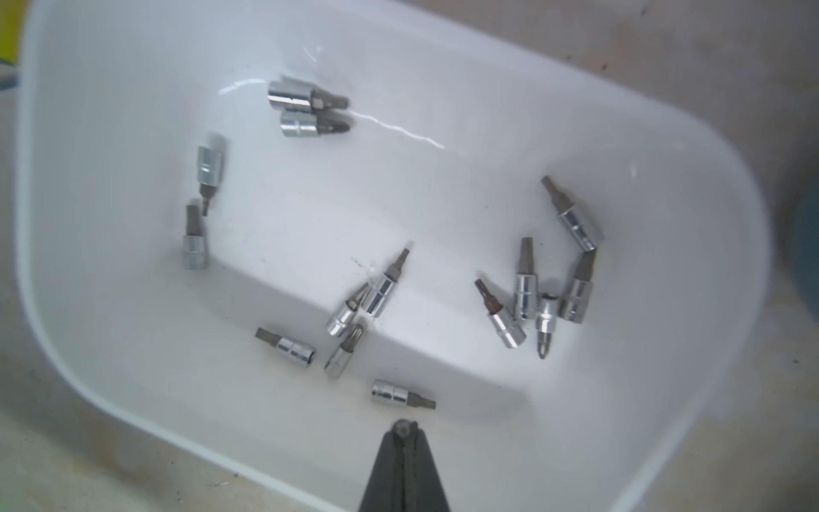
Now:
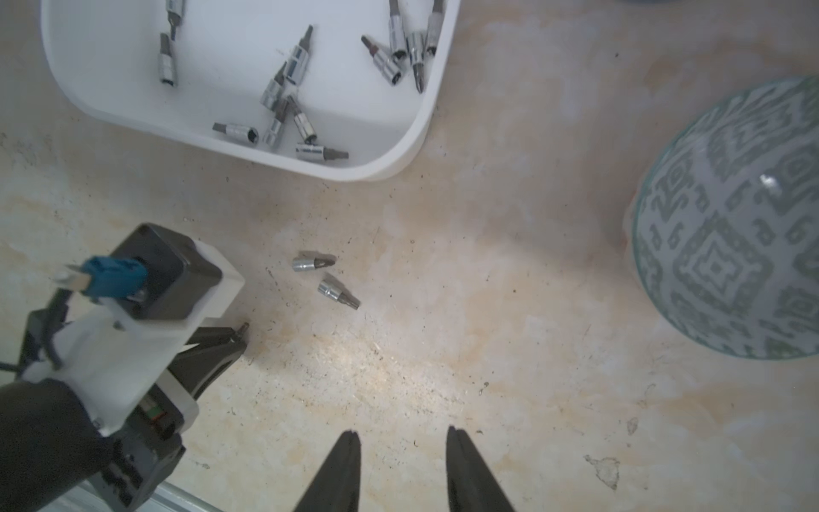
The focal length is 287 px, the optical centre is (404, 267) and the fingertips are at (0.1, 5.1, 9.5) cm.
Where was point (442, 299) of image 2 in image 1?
out of view
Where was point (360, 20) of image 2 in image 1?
[475, 253]
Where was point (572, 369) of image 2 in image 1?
out of view
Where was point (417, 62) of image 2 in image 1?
[546, 332]
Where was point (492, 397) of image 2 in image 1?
out of view
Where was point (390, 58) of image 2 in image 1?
[514, 323]
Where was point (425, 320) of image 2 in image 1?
out of view
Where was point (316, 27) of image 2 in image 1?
[412, 248]
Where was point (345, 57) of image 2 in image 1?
[450, 294]
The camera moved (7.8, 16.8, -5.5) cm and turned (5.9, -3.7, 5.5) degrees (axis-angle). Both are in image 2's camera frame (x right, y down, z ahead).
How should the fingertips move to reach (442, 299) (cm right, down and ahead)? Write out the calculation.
Same point in image 1: out of view, so can't triangulate
Depth by eye ≈ 21.6 cm
Right of the camera ≈ 2.9 cm
Down from the camera ≈ 2.2 cm
Offset = (right, down, depth) − fingertips = (2.9, 2.2, 21.6) − (0.1, 5.1, 9.5) = (2.8, -2.9, 12.1) cm
Would closing now pinch that exact spot? no
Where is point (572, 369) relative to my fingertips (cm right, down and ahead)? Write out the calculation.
Same point in image 1: out of view, so can't triangulate
Depth by eye ≈ 20.4 cm
Right of the camera ≈ 12.0 cm
Down from the camera ≈ 6.7 cm
Offset = (right, down, depth) − fingertips = (12.0, 6.7, 20.4) − (0.1, 5.1, 9.5) = (11.9, 1.6, 10.9) cm
Would closing now pinch that exact spot? no
